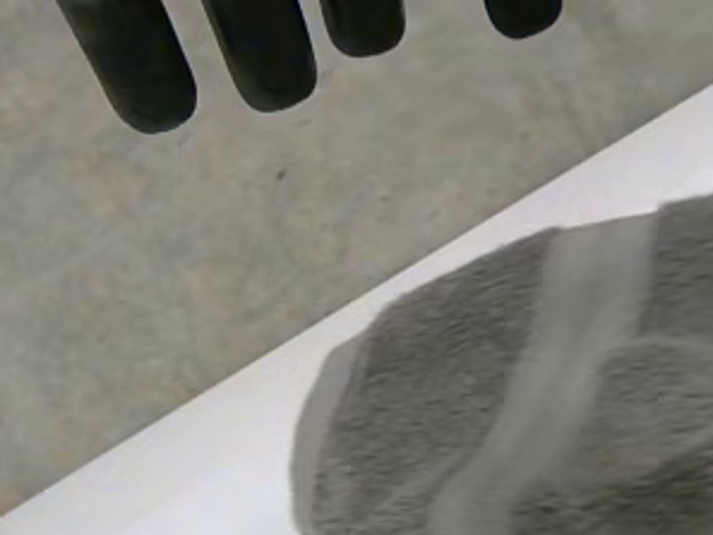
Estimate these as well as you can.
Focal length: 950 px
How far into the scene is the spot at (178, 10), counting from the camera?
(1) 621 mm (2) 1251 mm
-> (1)
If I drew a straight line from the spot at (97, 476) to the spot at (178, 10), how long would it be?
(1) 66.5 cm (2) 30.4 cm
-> (2)
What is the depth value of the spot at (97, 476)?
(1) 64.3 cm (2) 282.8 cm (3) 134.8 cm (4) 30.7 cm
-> (1)
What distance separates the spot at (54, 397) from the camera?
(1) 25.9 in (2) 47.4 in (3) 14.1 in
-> (1)
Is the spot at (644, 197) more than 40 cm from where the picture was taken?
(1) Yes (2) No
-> (1)
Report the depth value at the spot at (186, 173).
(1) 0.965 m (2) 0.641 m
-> (2)
